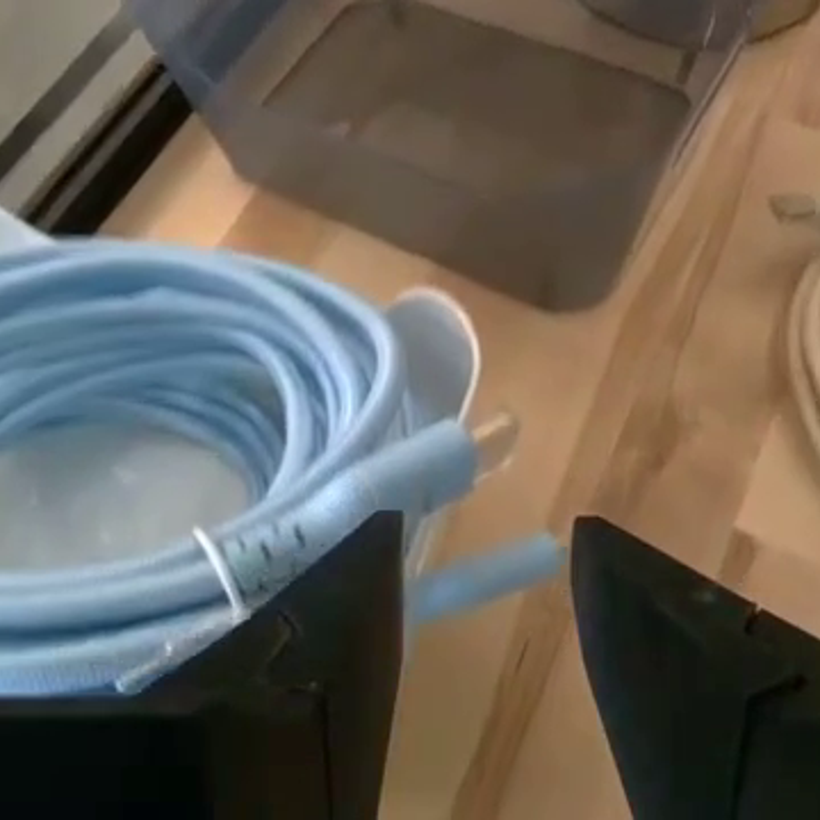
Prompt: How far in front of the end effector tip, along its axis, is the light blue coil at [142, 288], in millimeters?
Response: around 106 millimetres

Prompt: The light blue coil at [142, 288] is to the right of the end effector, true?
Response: no

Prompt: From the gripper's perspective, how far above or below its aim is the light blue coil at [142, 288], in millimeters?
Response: 20 millimetres up

